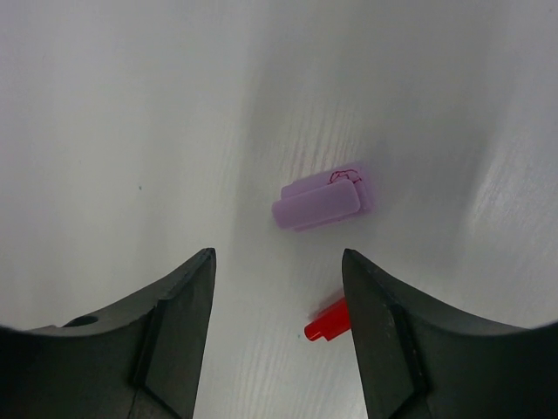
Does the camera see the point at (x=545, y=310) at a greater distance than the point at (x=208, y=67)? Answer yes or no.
No.
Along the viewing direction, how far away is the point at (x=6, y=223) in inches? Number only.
10.9
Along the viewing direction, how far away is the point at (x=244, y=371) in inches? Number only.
8.5
